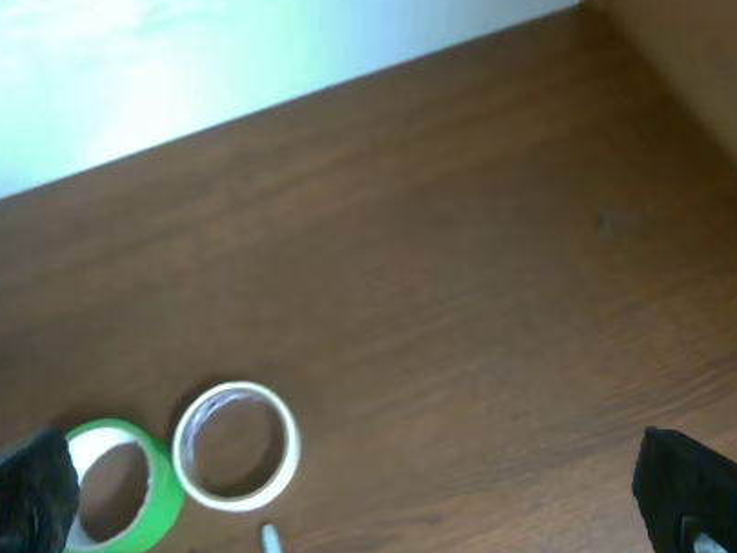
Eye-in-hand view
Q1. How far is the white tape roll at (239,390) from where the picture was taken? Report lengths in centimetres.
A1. 45.7

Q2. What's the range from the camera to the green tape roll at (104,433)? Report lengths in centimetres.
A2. 42.6

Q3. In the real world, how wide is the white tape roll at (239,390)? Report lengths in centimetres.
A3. 9.4

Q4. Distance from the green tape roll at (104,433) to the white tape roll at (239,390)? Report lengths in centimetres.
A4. 10.0

